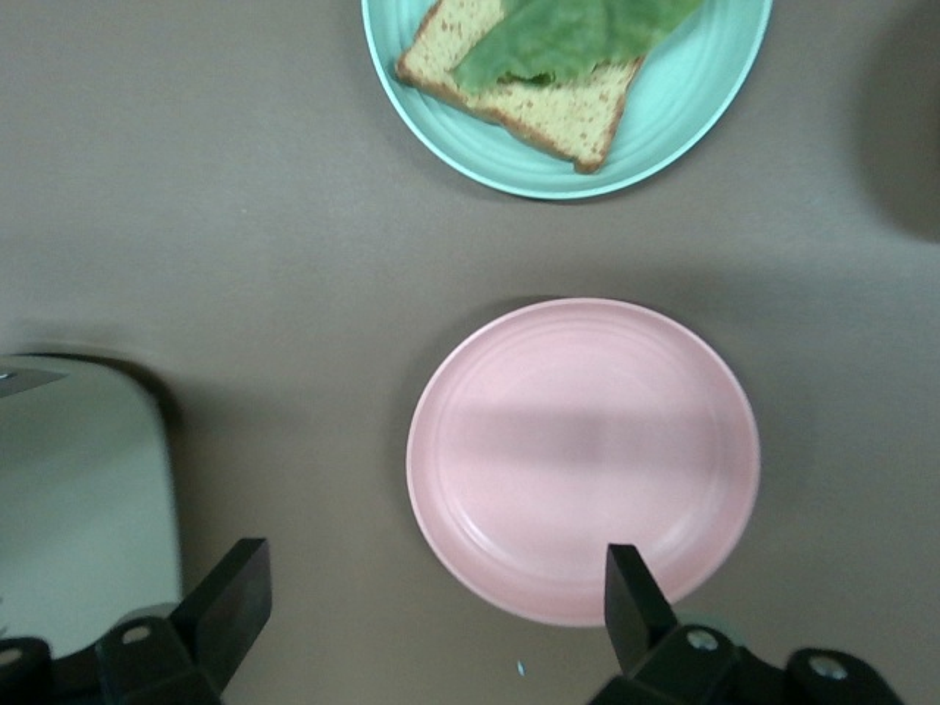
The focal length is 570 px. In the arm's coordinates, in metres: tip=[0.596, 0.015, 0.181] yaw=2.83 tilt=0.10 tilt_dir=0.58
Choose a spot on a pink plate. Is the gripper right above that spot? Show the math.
Pink plate: at (582, 426)
Going straight down, the gripper lands at: (476, 411)
Gap right in the image ≈ 0.063 m
Gap up in the image ≈ -0.011 m
Image right, in the arm's axes = (cos(yaw), sin(yaw)) = (cos(2.83), sin(2.83)) = (-0.952, 0.307)
Image up, in the arm's axes = (-sin(yaw), cos(yaw)) = (-0.307, -0.952)
Move = gap right × image right + gap up × image up = 0.063 × (-0.952, 0.307) + (-0.011) × (-0.307, -0.952) = (-0.057, 0.030) m
New position = tip + move = (0.596, 0.015) + (-0.057, 0.030) = (0.539, 0.045) m
Distance to move = √((-0.057)² + 0.030²) = 0.064 m
Lined up (within 0.02 m)? 0.064 ≥ 0.02, so no
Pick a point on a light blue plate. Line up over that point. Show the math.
Light blue plate: at (693, 74)
Going straight down, the gripper lands at: (476, 411)
Gap right in the image ≈ 0.117 m
Gap up in the image ≈ 0.182 m
Image right, in the arm's axes = (cos(yaw), sin(yaw)) = (cos(2.83), sin(2.83)) = (-0.952, 0.307)
Image up, in the arm's axes = (-sin(yaw), cos(yaw)) = (-0.307, -0.952)
Move = gap right × image right + gap up × image up = 0.117 × (-0.952, 0.307) + 0.182 × (-0.307, -0.952) = (-0.167, -0.137) m
New position = tip + move = (0.596, 0.015) + (-0.167, -0.137) = (0.429, -0.122) m
Distance to move = √((-0.167)² + (-0.137)²) = 0.216 m
Already lined up (within 0.02 m)? 0.216 ≥ 0.02, so no
